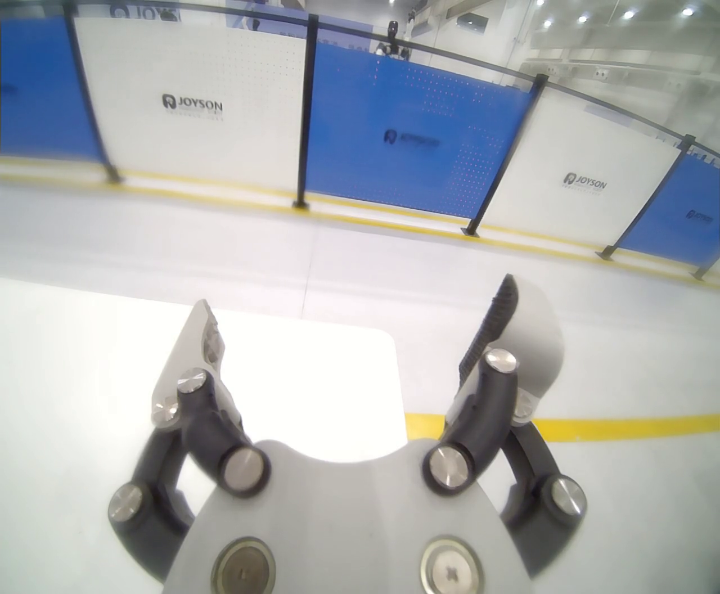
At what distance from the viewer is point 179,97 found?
5.517 feet

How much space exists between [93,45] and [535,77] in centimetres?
278.2

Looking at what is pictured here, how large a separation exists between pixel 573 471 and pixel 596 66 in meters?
2.39

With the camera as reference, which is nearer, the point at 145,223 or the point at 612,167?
the point at 145,223

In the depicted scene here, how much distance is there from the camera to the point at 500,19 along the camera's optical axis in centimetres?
153.3

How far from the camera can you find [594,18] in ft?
4.86

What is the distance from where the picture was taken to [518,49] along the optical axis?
5.336 ft

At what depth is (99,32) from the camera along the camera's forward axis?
1419 millimetres

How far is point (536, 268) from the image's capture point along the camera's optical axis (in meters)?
2.00

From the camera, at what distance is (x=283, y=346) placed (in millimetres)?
438

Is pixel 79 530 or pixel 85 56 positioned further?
pixel 85 56

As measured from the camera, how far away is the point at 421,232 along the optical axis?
2.07 m

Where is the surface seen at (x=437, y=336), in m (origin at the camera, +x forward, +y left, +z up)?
(1.357, -0.428, -0.243)

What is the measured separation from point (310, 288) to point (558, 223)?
230.4 cm

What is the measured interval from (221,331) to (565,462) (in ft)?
4.43

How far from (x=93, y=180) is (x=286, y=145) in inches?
58.57

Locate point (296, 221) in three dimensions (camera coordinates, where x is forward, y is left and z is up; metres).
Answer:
(1.913, 0.399, 0.472)

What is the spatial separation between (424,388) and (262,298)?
34.16 inches

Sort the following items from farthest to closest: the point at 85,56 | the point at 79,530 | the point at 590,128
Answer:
the point at 590,128, the point at 85,56, the point at 79,530

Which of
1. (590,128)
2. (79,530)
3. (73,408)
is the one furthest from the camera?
(590,128)

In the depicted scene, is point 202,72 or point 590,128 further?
point 590,128

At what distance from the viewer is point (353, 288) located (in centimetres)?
151.4

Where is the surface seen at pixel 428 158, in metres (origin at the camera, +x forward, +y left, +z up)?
(1.935, -0.553, 0.944)
